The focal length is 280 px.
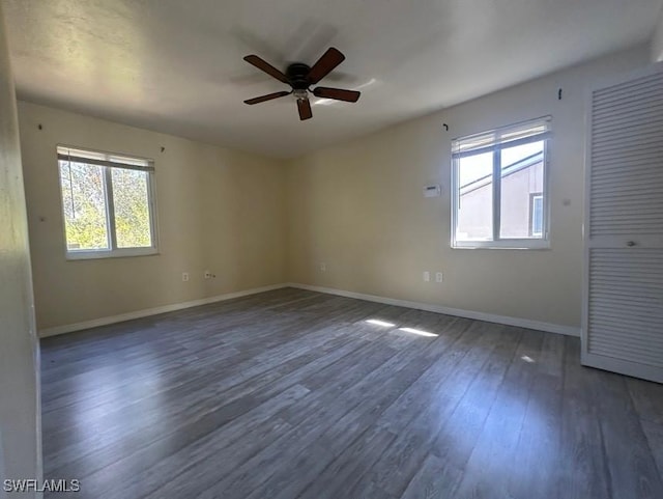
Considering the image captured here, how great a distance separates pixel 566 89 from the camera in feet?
8.90

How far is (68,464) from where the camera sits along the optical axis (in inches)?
53.9

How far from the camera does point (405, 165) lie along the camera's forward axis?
12.8 ft

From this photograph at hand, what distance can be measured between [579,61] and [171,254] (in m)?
5.20

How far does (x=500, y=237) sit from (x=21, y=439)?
12.4 ft

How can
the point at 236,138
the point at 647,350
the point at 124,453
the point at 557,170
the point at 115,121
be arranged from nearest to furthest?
1. the point at 124,453
2. the point at 647,350
3. the point at 557,170
4. the point at 115,121
5. the point at 236,138

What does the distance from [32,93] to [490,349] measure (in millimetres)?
5031

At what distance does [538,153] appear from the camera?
9.62 feet

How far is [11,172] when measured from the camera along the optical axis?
4.32 ft

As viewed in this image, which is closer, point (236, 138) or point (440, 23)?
point (440, 23)

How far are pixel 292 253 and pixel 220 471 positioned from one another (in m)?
4.45

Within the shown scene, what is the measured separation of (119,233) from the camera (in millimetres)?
3713

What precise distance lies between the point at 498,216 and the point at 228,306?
3837 millimetres

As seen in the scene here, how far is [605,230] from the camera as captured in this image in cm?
209

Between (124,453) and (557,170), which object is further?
(557,170)

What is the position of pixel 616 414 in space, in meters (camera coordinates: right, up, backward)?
(1.66, -0.96, -1.65)

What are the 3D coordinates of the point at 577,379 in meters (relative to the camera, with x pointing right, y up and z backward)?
(1.76, -0.93, -2.03)

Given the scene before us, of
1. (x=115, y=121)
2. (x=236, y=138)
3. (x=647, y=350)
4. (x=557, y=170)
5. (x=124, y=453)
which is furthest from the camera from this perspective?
(x=236, y=138)

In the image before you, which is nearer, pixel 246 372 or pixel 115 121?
pixel 246 372

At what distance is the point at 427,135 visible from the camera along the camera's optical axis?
3.67 meters

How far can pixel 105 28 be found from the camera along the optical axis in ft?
6.32

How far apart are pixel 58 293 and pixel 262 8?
12.0ft

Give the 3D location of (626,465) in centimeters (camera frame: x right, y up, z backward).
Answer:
(136, -100, -131)
